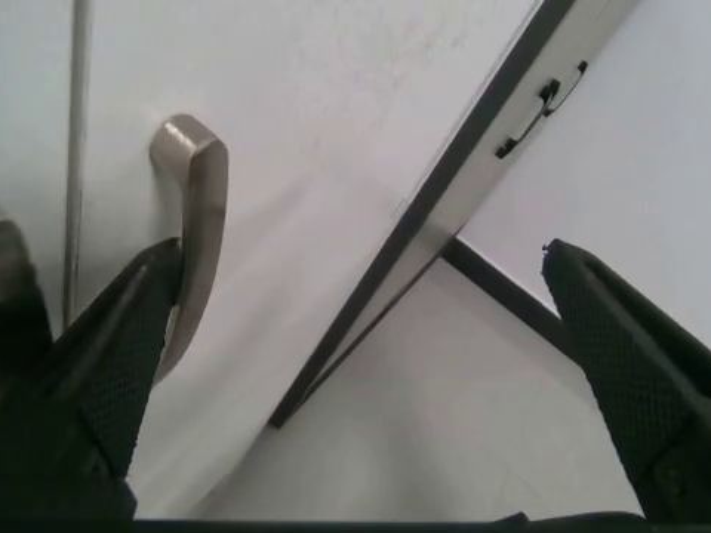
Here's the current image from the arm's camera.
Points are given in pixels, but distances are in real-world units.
Going straight from the spot at column 191, row 245 to the spot at column 538, row 301 covers 1298 mm.
Of the spot at column 467, row 504 and the spot at column 394, row 394, the one sitting further away is the spot at column 394, row 394.
The distance between the lens and the spot at column 371, row 366 is 1140 mm.
